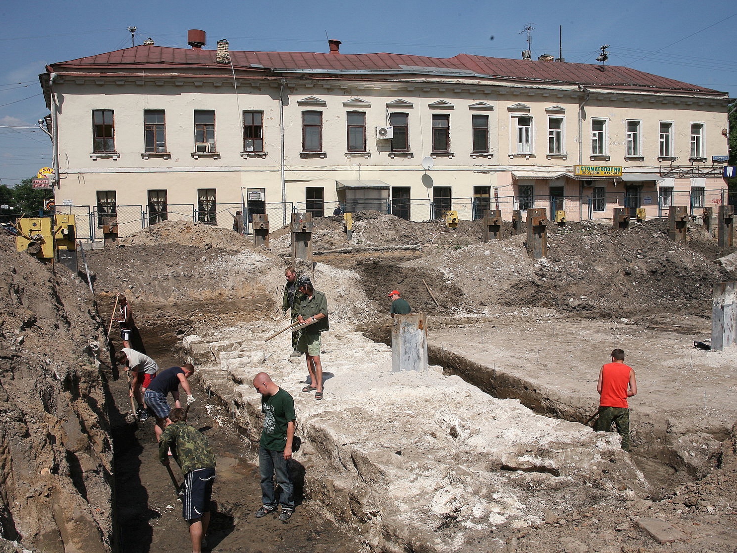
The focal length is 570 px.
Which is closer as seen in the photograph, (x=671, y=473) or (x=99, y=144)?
(x=671, y=473)

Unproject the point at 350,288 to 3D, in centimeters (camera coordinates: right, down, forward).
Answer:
(-51, 33, 1560)

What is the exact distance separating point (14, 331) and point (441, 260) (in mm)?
13078

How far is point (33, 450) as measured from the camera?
3932 mm

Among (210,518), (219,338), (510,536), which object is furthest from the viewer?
(219,338)

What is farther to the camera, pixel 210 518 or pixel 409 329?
pixel 409 329

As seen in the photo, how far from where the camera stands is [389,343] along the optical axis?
12.9 m

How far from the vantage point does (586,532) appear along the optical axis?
4.22 metres

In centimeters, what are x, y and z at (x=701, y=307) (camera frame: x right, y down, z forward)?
(937, 86, 1607)

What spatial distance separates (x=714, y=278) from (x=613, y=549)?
53.3ft

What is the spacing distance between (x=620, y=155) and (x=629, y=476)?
3028cm

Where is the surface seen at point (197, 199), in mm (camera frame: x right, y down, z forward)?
(-7824, -3503, 25909)

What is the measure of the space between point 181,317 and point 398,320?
7829mm

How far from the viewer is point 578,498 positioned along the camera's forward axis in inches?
191

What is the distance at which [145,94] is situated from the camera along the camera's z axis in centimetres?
2518

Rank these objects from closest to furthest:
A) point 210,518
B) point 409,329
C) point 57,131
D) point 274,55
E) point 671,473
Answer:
point 210,518 → point 671,473 → point 409,329 → point 57,131 → point 274,55

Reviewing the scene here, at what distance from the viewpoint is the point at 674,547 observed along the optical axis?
385cm

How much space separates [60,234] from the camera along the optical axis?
42.1 feet

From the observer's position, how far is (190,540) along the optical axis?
5.33 m

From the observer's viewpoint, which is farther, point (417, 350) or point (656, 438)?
point (417, 350)

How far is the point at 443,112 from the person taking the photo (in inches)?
1138

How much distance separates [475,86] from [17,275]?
83.8ft

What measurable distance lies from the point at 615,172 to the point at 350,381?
27.7 m
